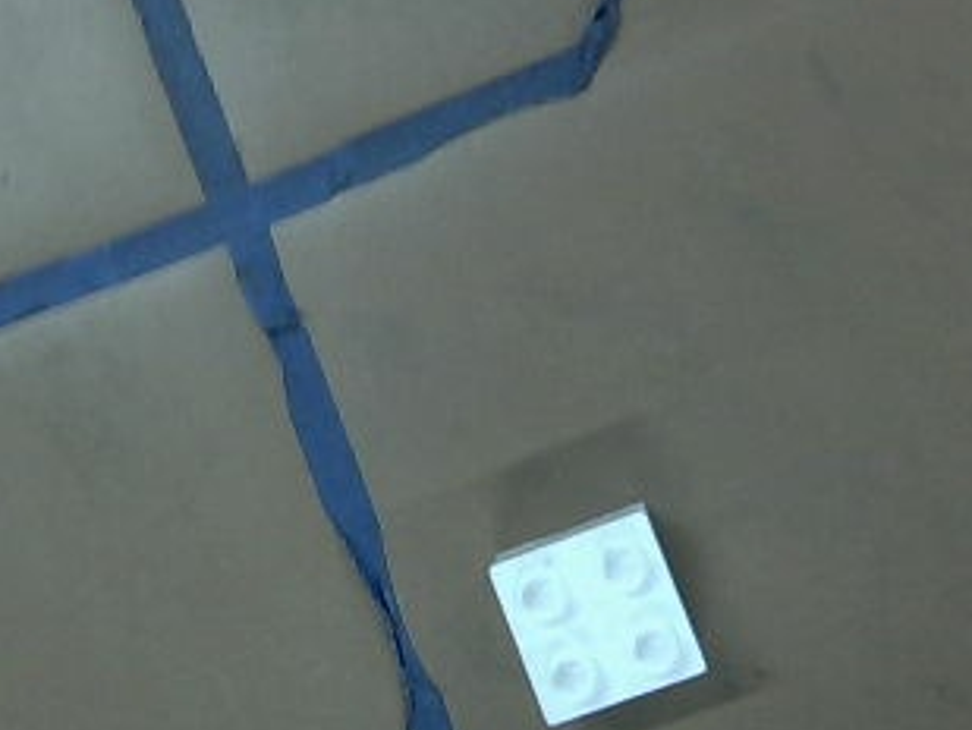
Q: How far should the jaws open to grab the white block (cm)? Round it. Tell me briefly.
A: I'd estimate 3 cm.
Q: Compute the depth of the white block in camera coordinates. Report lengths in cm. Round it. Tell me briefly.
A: Roughly 27 cm.
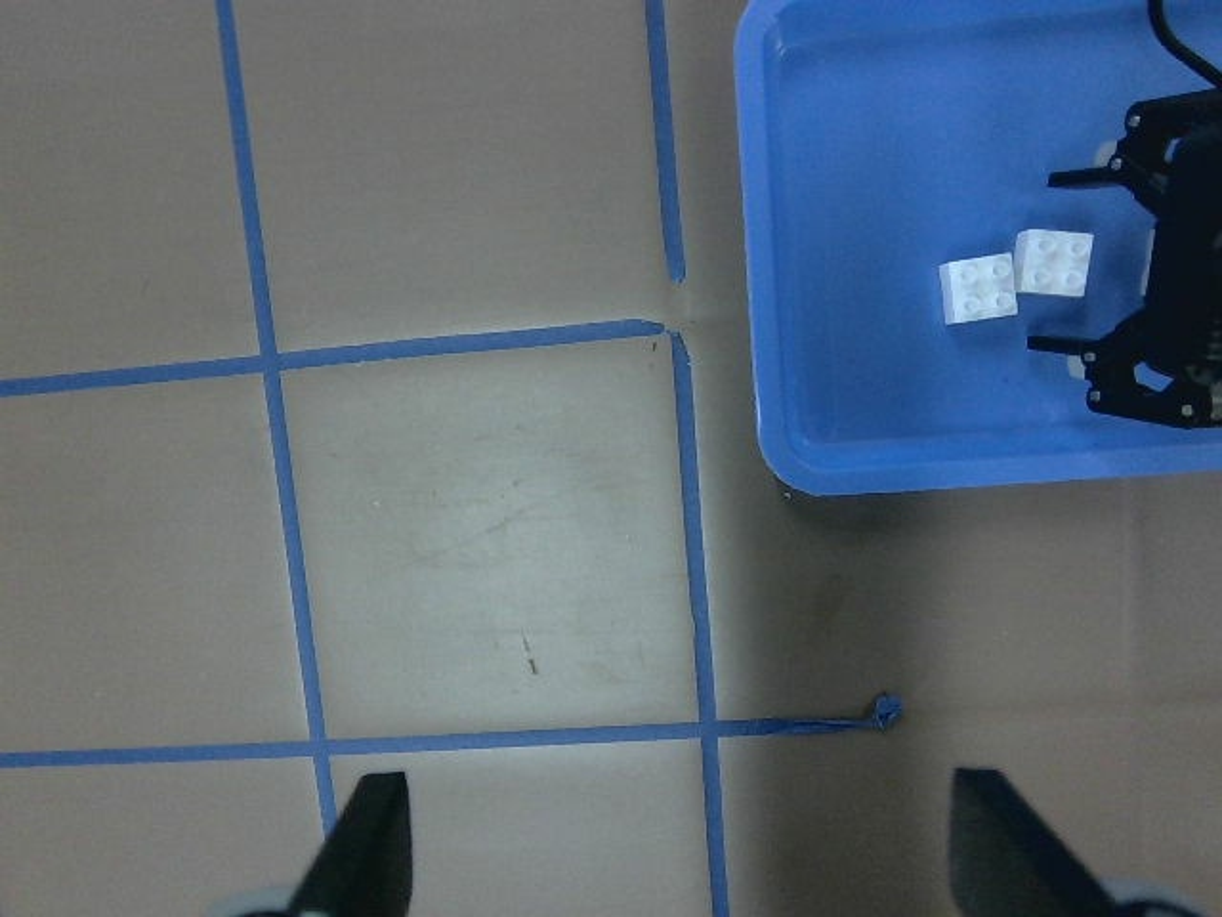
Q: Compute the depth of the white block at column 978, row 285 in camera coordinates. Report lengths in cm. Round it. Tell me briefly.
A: Roughly 46 cm.
